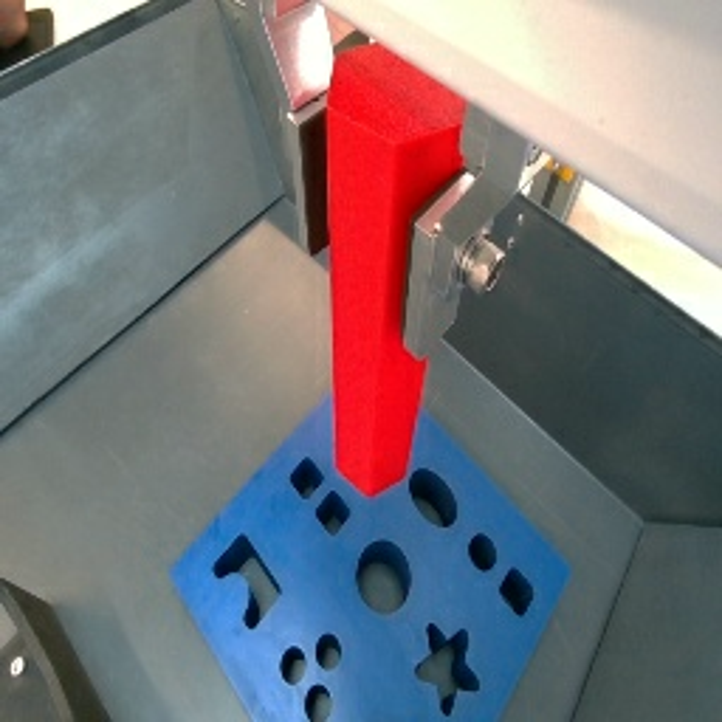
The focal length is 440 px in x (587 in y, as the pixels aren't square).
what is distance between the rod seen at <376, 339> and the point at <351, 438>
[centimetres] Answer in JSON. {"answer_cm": 5.8}
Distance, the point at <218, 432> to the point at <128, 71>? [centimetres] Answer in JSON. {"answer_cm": 31.8}
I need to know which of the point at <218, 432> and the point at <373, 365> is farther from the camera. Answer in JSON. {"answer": "point at <218, 432>"}
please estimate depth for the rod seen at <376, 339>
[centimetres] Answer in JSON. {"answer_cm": 15.3}
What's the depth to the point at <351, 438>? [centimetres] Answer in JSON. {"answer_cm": 20.0}
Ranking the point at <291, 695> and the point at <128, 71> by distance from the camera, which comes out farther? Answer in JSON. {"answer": "point at <128, 71>"}
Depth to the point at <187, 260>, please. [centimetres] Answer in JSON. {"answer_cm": 53.2}
